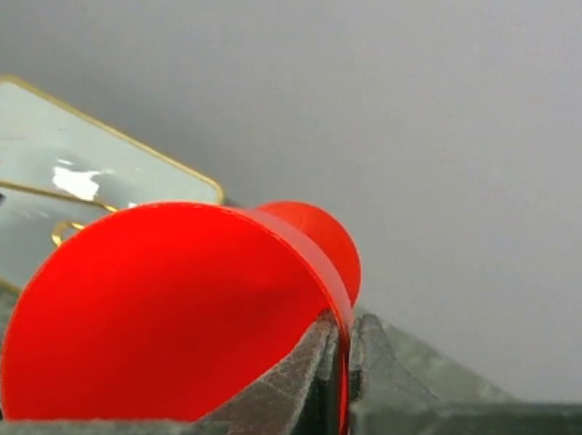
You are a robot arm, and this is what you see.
The spot at (540, 232) and the spot at (103, 213): which one is nearer to the camera? Answer in JSON. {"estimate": "spot at (540, 232)"}
Compare the depth of the spot at (188, 296) and the spot at (516, 188). Which is farther? Answer in JSON. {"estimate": "spot at (516, 188)"}
Judge whether the spot at (176, 21) lies more than 30 cm away from the camera. Answer in JSON. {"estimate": true}
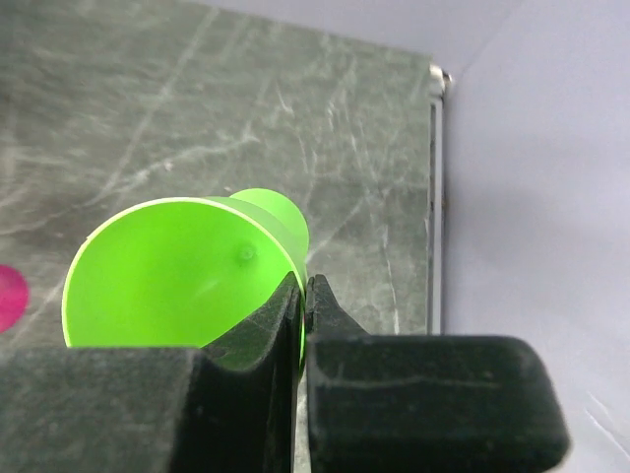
The spot at (33, 328) and the spot at (93, 28): which one is nearer to the camera? Answer in JSON. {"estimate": "spot at (33, 328)"}
Compare the depth of the spot at (342, 137) and the spot at (547, 247). Which is farther? Answer in JSON. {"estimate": "spot at (342, 137)"}
Judge whether the spot at (485, 84) lies more than 100 cm away from the camera. Answer in JSON. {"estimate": false}
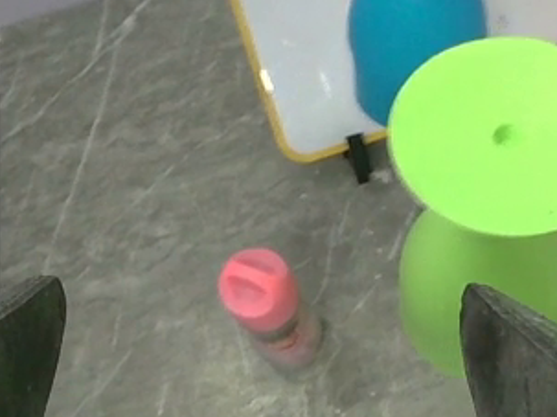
The spot at (357, 386) and the spot at (245, 125): which one is nearer to the camera? Answer in JSON. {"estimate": "spot at (357, 386)"}
Compare the depth of the spot at (243, 85) and the spot at (534, 116). Which is farther? Answer in JSON. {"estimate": "spot at (243, 85)"}
Judge whether the spot at (350, 338) lies more than 31 cm away from the camera. Answer in JSON. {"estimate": true}
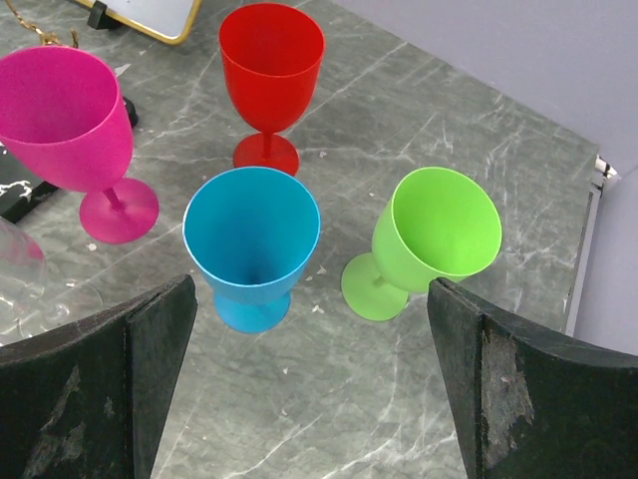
The spot at (423, 208) and the spot at (87, 16): which one is nearer to the camera? Answer in JSON. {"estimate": "spot at (423, 208)"}
Compare the depth of the spot at (260, 113) and the spot at (395, 156). Which is farther? Answer in JSON. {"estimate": "spot at (395, 156)"}
Judge whether the spot at (502, 181) lies more than 80 cm away from the camera. Answer in JSON. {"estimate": false}
